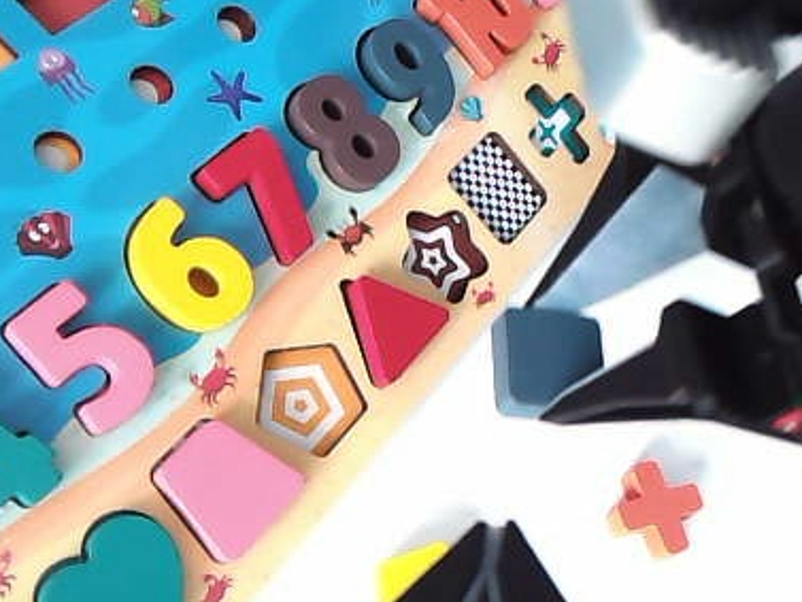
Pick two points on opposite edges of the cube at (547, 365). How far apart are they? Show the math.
Actual size: about 2.6 cm
Opposite edges: (547, 309), (547, 409)
Size in the image = 409 - 309 = 100 px
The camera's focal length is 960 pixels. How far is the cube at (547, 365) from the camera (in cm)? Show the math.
Distance from the camera = focal length * actual size / size in the image = 960 * 2.6 / 100 = 25.0 cm
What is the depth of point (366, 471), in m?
0.315
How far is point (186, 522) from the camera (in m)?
0.279
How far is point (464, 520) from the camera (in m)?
0.328
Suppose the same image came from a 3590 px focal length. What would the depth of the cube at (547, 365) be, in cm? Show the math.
Distance from the camera = focal length * actual size / size in the image = 3590 * 2.6 / 100 = 93.3 cm
